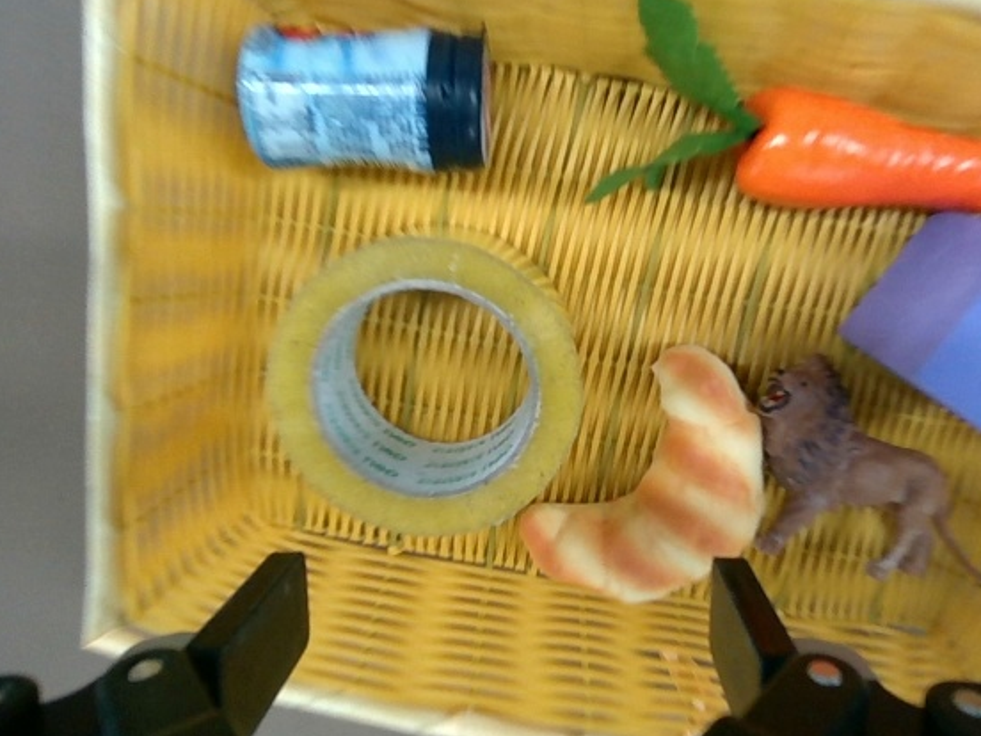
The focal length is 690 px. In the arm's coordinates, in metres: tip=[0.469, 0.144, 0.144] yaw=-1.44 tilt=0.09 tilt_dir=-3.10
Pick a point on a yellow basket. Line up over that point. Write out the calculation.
Yellow basket: at (98, 336)
Where the gripper would land: (530, 438)
Error right in the image ≈ -0.145 m
Error up in the image ≈ 0.042 m
Image right, in the arm's axes = (cos(yaw), sin(yaw)) = (cos(-1.44), sin(-1.44)) = (0.130, -0.991)
Image up, in the arm's axes = (-sin(yaw), cos(yaw)) = (0.991, 0.130)
Move = error right * image right + error up * image up = -0.145 * (0.130, -0.991) + 0.042 * (0.991, 0.130) = (0.023, 0.149) m
New position = tip + move = (0.469, 0.144) + (0.023, 0.149) = (0.492, 0.293) m
Distance to move = sqrt(0.023^2 + 0.149^2) = 0.151 m
Lined up to begin with (within 0.02 m)? 0.151 >= 0.02, so no
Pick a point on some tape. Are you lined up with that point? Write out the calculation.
Tape: at (427, 384)
Where the gripper would land: (530, 438)
Error right in the image ≈ -0.047 m
Error up in the image ≈ 0.005 m
Image right, in the arm's axes = (cos(yaw), sin(yaw)) = (cos(-1.44), sin(-1.44)) = (0.130, -0.991)
Image up, in the arm's axes = (-sin(yaw), cos(yaw)) = (0.991, 0.130)
Move = error right * image right + error up * image up = -0.047 * (0.130, -0.991) + 0.005 * (0.991, 0.130) = (-0.001, 0.047) m
New position = tip + move = (0.469, 0.144) + (-0.001, 0.047) = (0.468, 0.191) m
Distance to move = sqrt((-0.001)^2 + 0.047^2) = 0.047 m
Lined up (within 0.02 m)? 0.047 >= 0.02, so no
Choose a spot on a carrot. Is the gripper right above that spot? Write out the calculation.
Carrot: at (894, 160)
Where the gripper would land: (530, 438)
Error right in the image ≈ 0.130 m
Error up in the image ≈ 0.097 m
Image right, in the arm's axes = (cos(yaw), sin(yaw)) = (cos(-1.44), sin(-1.44)) = (0.130, -0.991)
Image up, in the arm's axes = (-sin(yaw), cos(yaw)) = (0.991, 0.130)
Move = error right * image right + error up * image up = 0.130 * (0.130, -0.991) + 0.097 * (0.991, 0.130) = (0.113, -0.116) m
New position = tip + move = (0.469, 0.144) + (0.113, -0.116) = (0.582, 0.028) m
Distance to move = sqrt(0.113^2 + (-0.116)^2) = 0.162 m
Lined up (within 0.02 m)? 0.162 >= 0.02, so no
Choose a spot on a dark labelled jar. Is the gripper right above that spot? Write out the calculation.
Dark labelled jar: at (359, 96)
Where the gripper would land: (530, 438)
Error right in the image ≈ -0.052 m
Error up in the image ≈ 0.119 m
Image right, in the arm's axes = (cos(yaw), sin(yaw)) = (cos(-1.44), sin(-1.44)) = (0.130, -0.991)
Image up, in the arm's axes = (-sin(yaw), cos(yaw)) = (0.991, 0.130)
Move = error right * image right + error up * image up = -0.052 * (0.130, -0.991) + 0.119 * (0.991, 0.130) = (0.111, 0.067) m
New position = tip + move = (0.469, 0.144) + (0.111, 0.067) = (0.580, 0.211) m
Distance to move = sqrt(0.111^2 + 0.067^2) = 0.130 m
Lined up (within 0.02 m)? 0.130 >= 0.02, so no
